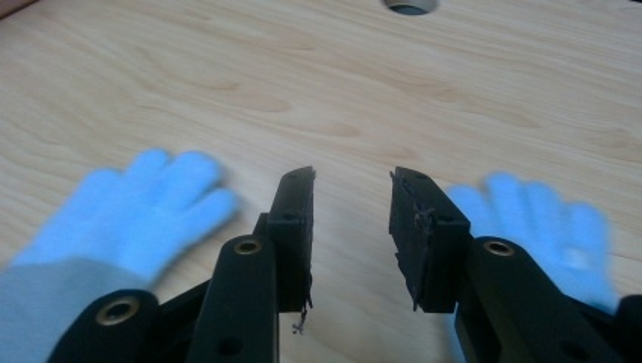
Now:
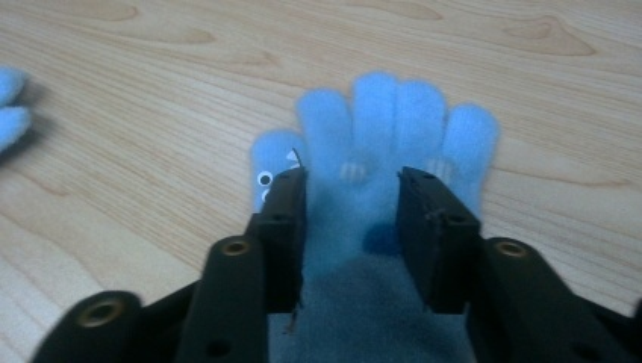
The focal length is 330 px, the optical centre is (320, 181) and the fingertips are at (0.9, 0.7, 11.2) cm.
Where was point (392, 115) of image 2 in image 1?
[527, 210]
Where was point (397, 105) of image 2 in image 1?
[528, 201]
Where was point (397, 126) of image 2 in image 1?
[533, 219]
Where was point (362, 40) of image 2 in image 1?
[481, 142]
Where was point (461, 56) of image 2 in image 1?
[559, 159]
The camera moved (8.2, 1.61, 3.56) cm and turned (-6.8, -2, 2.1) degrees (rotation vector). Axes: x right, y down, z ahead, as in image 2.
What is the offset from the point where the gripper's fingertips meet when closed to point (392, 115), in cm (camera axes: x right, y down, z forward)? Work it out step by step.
Match in image 1: (527, 210)
Lens distortion: small
Corrected for the turn = (527, 210) rotated by (6.8, 2, -2.1) degrees = (543, 163)
Shift in x = 543 − 392 = 151 px
Pixels from centre = 543 − 320 = 223 px
Depth = (focal length × move right − pixels from centre × move ahead) ÷ shift = (330 × 8.2 − 223 × 3.56) ÷ 151 = (2706 − 793.88) ÷ 151 = 1912.12 ÷ 151 = 12.7 cm
Right of the camera = (x − centre x) × depth ÷ focal length = (392 − 320) × 12.7 ÷ 330 = 2.8 cm
Down from the camera = (y − centre y) × depth ÷ focal length = (115 − 181) × 12.7 ÷ 330 = -2.5 cm
Offset = (right, down, depth) − fingertips = (2.8, -2.5, 12.7) − (0.9, 0.7, 11.2) = (1.9, -3.2, 1.5) cm
Is that point where the fingertips would close? no
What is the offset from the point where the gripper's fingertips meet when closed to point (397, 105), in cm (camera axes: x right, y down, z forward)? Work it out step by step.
Match in image 1: (528, 201)
Lens distortion: small
Corrected for the turn = (528, 201) rotated by (6.8, 2, -2.1) degrees = (545, 154)
Shift in x = 545 − 397 = 148 px
Pixels from centre = 545 − 320 = 225 px
Depth = (focal length × move right − pixels from centre × move ahead) ÷ shift = (330 × 8.2 − 225 × 3.56) ÷ 148 = (2706 − 801) ÷ 148 = 1905 ÷ 148 = 12.9 cm
Right of the camera = (x − centre x) × depth ÷ focal length = (397 − 320) × 12.9 ÷ 330 = 3.0 cm
Down from the camera = (y − centre y) × depth ÷ focal length = (105 − 181) × 12.9 ÷ 330 = -3.0 cm
Offset = (right, down, depth) − fingertips = (3.0, -3.0, 12.9) − (0.9, 0.7, 11.2) = (2.1, -3.7, 1.7) cm
Is that point where the fingertips would close? no
